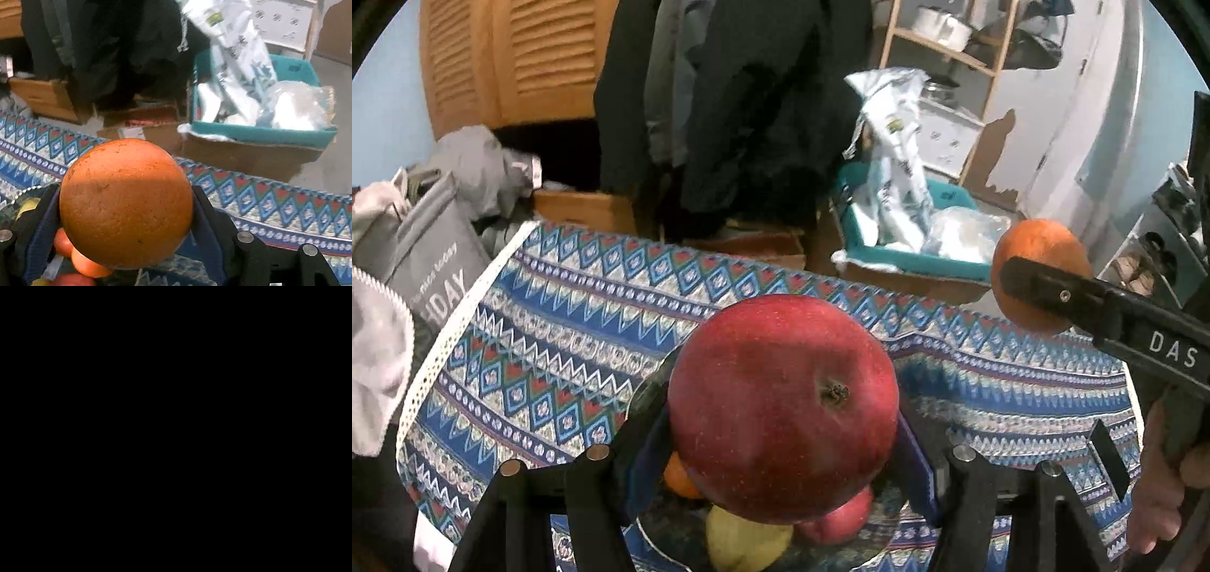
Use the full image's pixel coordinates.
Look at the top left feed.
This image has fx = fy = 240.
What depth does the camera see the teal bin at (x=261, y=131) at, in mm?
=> 467 millimeters.
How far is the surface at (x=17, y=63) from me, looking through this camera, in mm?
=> About 836 millimeters from the camera.
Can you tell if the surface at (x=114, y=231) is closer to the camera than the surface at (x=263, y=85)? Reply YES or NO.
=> YES
